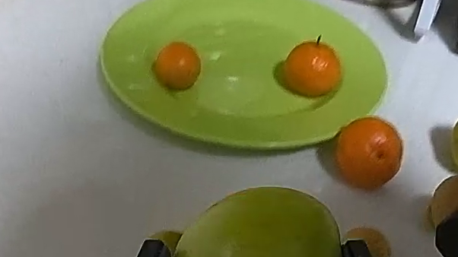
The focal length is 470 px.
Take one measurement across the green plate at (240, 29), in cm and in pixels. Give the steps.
Real size ~ 21.7 cm
Edges: (101, 49), (385, 85)
Apparent size = sqrt((385 - 101)**2 + (85 - 49)**2) = 286 px
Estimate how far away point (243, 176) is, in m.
0.287
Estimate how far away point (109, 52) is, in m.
0.336
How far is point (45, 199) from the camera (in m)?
0.254
